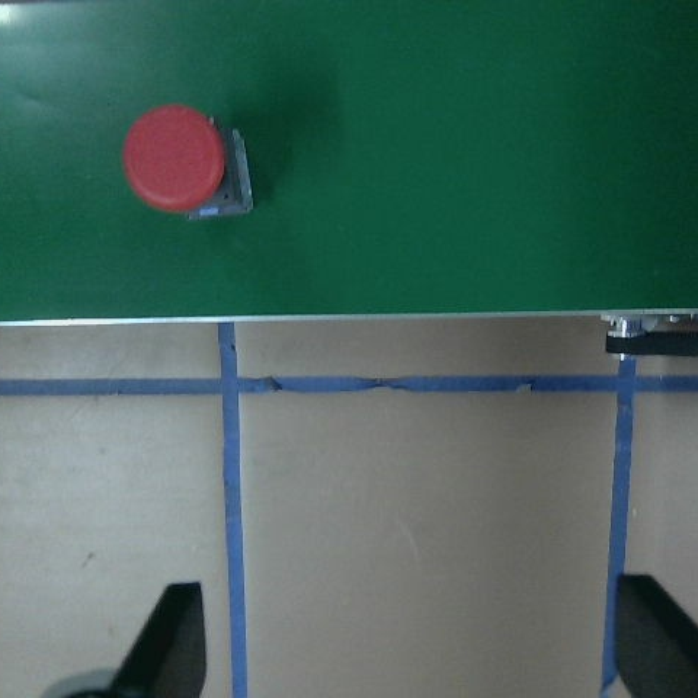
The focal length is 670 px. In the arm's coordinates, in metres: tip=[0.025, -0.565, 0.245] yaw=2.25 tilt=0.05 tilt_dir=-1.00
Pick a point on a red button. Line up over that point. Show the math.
Red button: at (172, 151)
Going straight down, the gripper lands at: (396, 410)
Offset right in the image ≈ -0.086 m
Offset up in the image ≈ 0.127 m
Image right, in the arm's axes = (cos(yaw), sin(yaw)) = (cos(2.25), sin(2.25)) = (-0.628, 0.778)
Image up, in the arm's axes = (-sin(yaw), cos(yaw)) = (-0.778, -0.628)
Move = offset right * image right + offset up * image up = -0.086 * (-0.628, 0.778) + 0.127 * (-0.778, -0.628) = (-0.045, -0.147) m
New position = tip + move = (0.025, -0.565) + (-0.045, -0.147) = (-0.020, -0.712) m
Length of the move = sqrt((-0.045)^2 + (-0.147)^2) = 0.154 m
Lined up before the move (within 0.02 m)? 0.154 >= 0.02, so no
